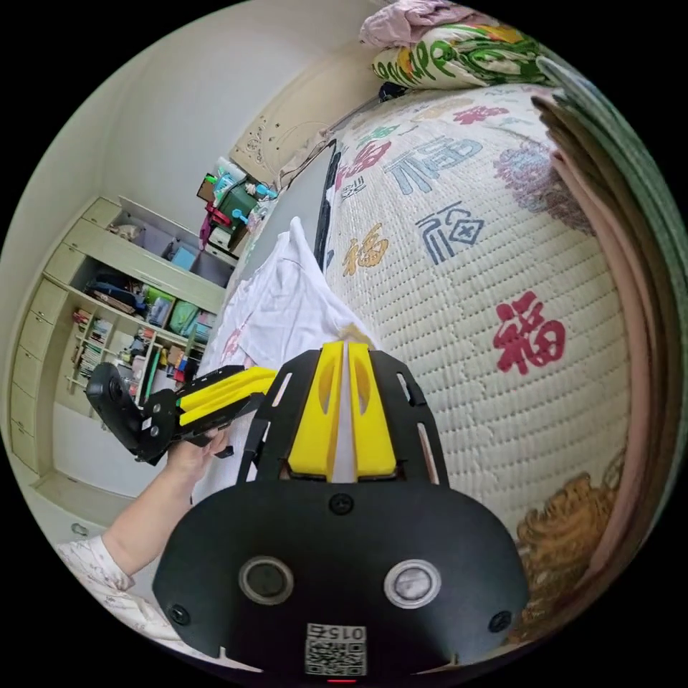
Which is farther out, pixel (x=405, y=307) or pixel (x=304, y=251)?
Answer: Pixel (x=304, y=251).
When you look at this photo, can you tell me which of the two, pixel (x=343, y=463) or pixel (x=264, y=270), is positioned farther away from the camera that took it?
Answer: Pixel (x=264, y=270).
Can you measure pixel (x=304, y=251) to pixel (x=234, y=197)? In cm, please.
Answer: 245.5 cm.
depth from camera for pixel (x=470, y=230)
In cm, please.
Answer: 17.6 cm.
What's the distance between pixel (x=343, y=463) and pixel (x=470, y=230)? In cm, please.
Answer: 28.5 cm.
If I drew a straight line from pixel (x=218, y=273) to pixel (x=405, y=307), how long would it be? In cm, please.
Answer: 422.8 cm.
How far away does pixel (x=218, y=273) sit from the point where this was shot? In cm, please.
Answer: 334.3 cm.
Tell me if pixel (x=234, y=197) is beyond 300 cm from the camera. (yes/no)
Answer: No.
